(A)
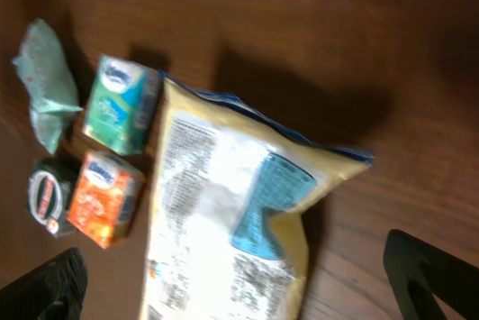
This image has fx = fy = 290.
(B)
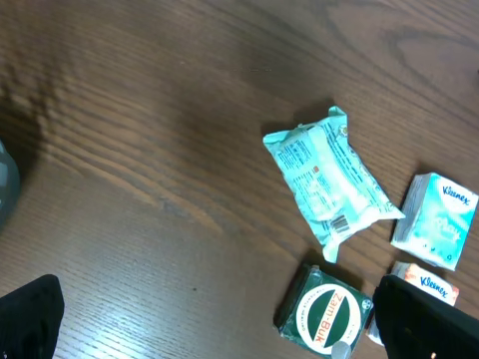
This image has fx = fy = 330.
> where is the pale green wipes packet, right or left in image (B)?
right
